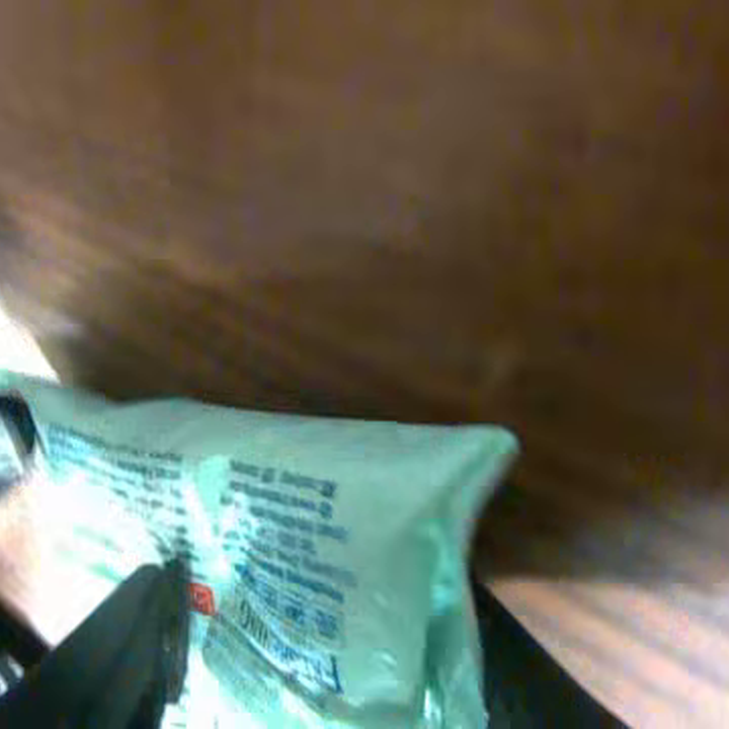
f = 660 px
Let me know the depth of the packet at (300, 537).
3.3 inches.

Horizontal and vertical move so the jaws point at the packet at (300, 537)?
0.0 inches to the right / 0.7 inches up.

